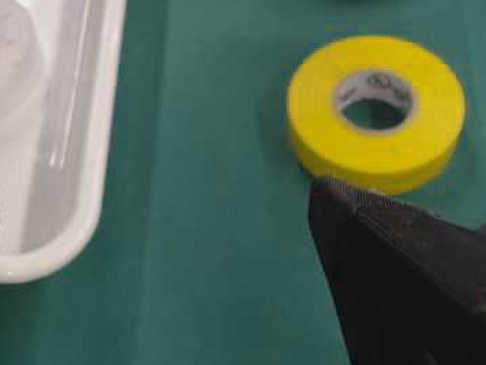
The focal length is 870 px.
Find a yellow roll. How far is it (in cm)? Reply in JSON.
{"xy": [388, 70], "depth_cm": 38.7}
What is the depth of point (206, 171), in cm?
39.0
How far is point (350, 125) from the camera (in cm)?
37.1
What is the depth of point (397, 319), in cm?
12.3
